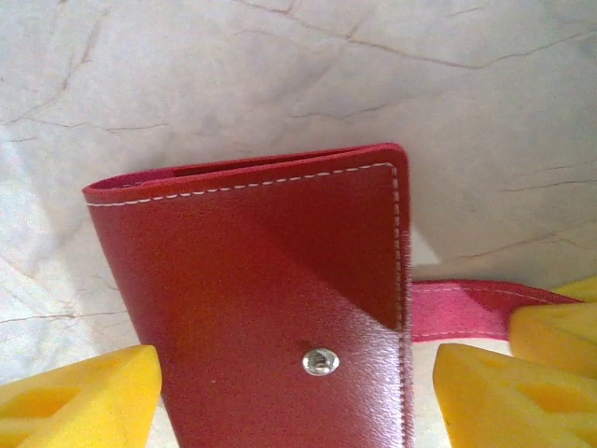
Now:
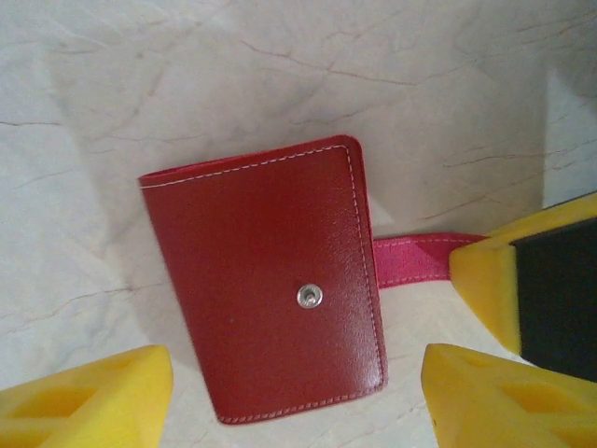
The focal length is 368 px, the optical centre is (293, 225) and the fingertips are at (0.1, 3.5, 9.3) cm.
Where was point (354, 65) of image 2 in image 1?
[387, 33]
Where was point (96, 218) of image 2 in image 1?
[20, 227]
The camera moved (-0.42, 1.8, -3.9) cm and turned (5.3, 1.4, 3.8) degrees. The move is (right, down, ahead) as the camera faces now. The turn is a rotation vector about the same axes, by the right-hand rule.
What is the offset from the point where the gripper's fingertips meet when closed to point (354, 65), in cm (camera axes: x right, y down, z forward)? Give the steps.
Same point in image 1: (387, 33)
Lens distortion: small
Corrected for the turn = (387, 33) rotated by (-5.3, -1.4, -3.8) degrees = (363, 70)
Parallax in x = 363 - 354 = 9 px, too small to triangulate
Estimated depth: about 12.4 cm
Right of the camera = (x - centre x) * depth / focal length = (354 - 293) * 12.4 / 368 = 2.1 cm
Down from the camera = (y - centre y) * depth / focal length = (65 - 225) * 12.4 / 368 = -5.4 cm
Offset = (right, down, depth) - fingertips = (2.1, -5.4, 12.4) - (0.1, 3.5, 9.3) = (2.0, -8.9, 3.1) cm
Would the fingertips close on that exact spot? no
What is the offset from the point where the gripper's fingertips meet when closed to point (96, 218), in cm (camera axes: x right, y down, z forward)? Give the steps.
Same point in image 1: (20, 227)
Lens distortion: small
Corrected for the turn = (20, 227) rotated by (-5.3, -1.4, -3.8) degrees = (6, 280)
Parallax in x = 6 - 96 = -90 px
Pixels from centre = 6 - 293 = -287 px
Depth = (focal length * move right - pixels from centre * move ahead) / parallax = (368 * (-0.42) - (-287) * (-3.9)) / (-90) = (-154.56 - 1119.3) / (-90) = -1273.86 / (-90) = 14.2 cm
Right of the camera = (x - centre x) * depth / focal length = (96 - 293) * 14.2 / 368 = -7.6 cm
Down from the camera = (y - centre y) * depth / focal length = (218 - 225) * 14.2 / 368 = -0.3 cm
Offset = (right, down, depth) - fingertips = (-7.6, -0.3, 14.2) - (0.1, 3.5, 9.3) = (-7.7, -3.8, 4.9) cm
Would the fingertips close on that exact spot? no
